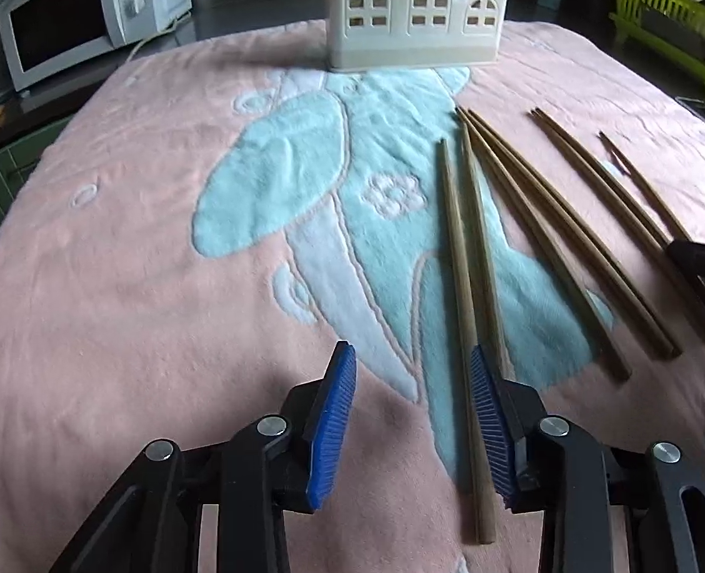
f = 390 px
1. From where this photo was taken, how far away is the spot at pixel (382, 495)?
121 millimetres
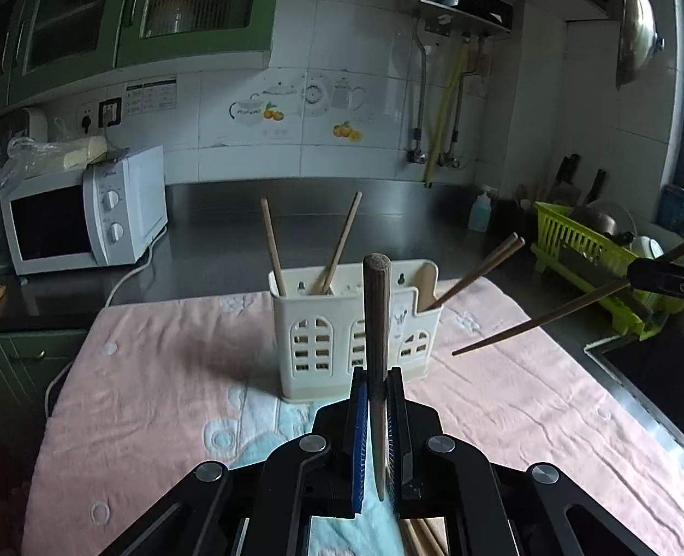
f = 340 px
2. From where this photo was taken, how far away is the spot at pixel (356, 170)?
1089 millimetres
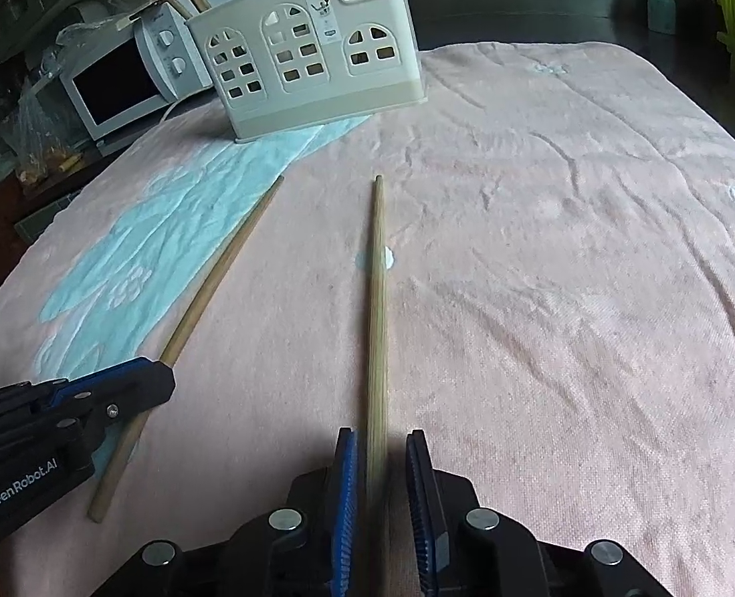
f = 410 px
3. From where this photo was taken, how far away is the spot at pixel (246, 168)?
321 millimetres
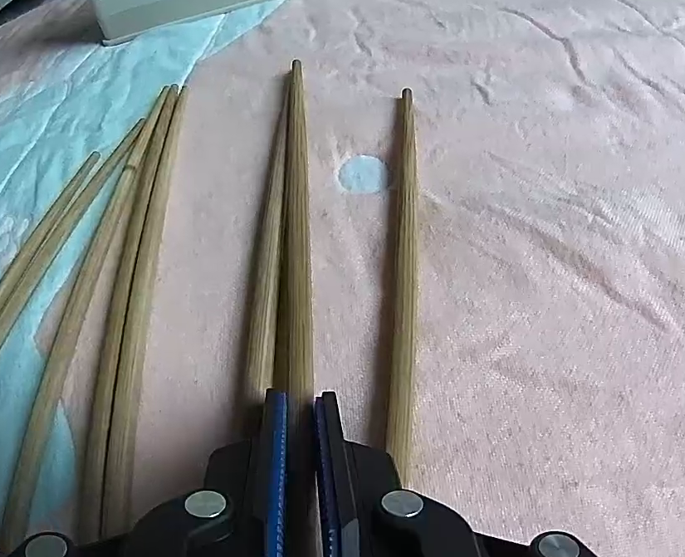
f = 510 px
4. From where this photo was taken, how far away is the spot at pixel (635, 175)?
161 millimetres
